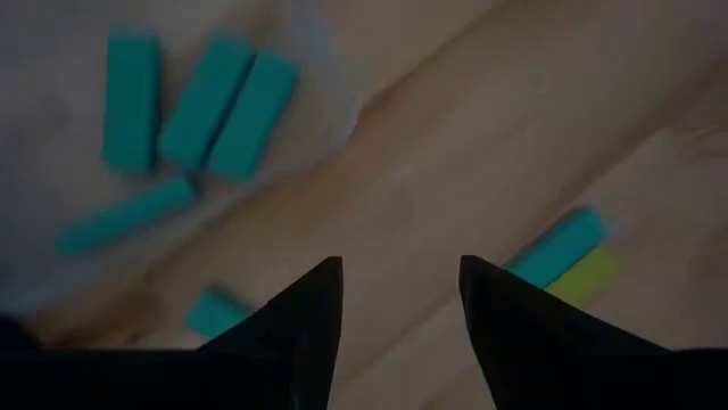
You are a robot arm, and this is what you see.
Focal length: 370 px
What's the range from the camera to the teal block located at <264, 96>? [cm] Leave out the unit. 21
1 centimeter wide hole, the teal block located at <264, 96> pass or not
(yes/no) No.
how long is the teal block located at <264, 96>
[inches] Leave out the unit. 3
